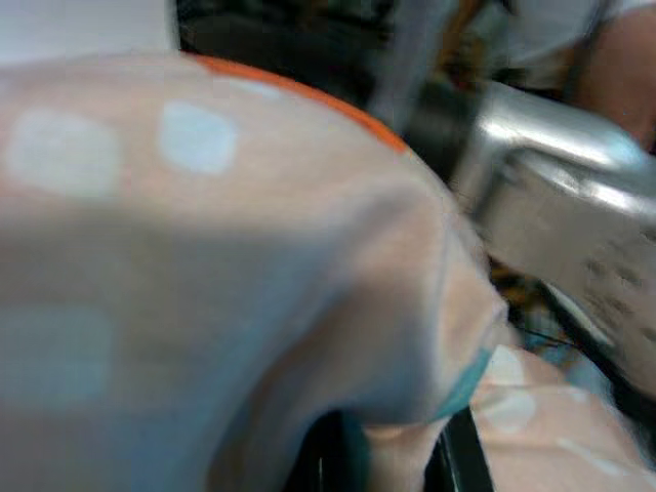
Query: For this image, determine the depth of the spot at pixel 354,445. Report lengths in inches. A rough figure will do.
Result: 3 in.
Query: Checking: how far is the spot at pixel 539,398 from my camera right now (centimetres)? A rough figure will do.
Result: 10 cm.
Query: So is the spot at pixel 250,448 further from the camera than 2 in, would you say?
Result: Yes.
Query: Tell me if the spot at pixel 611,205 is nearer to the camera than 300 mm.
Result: Yes.
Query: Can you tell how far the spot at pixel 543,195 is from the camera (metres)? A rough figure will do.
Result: 0.14 m.
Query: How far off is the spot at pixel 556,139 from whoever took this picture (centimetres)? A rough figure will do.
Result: 14 cm.
